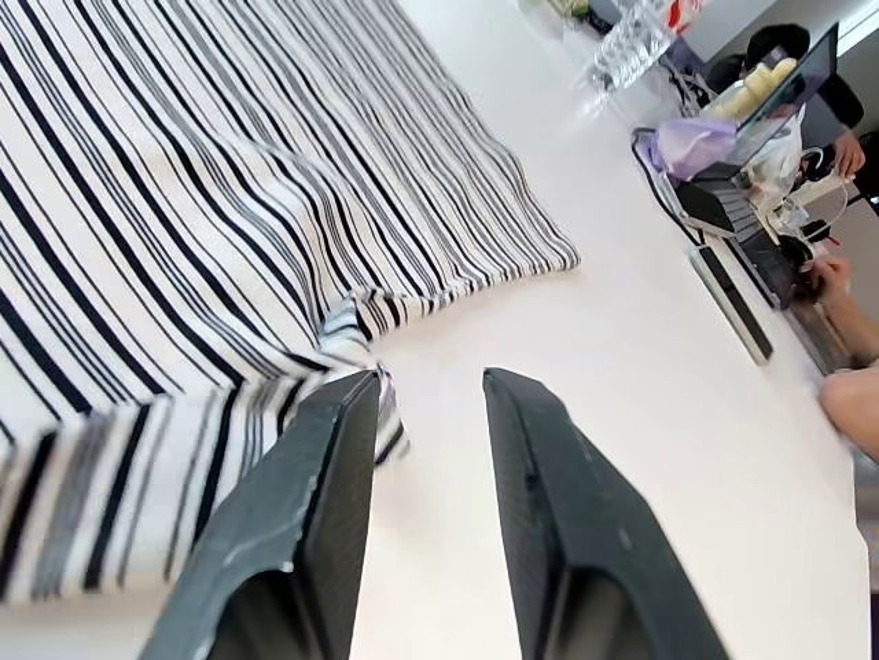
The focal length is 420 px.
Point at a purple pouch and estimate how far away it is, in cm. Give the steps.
Location: (684, 147)
Edges: (650, 144), (728, 152)
Size in the image = √((728 − 650)² + (152 − 144)²) = 78 px
Actual size ≈ 10.6 cm
Distance = focal length × actual size / size in the image = 420 × 10.6 / 78 = 57.1 cm
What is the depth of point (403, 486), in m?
0.153
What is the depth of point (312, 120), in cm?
23.4
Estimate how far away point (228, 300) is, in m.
0.147
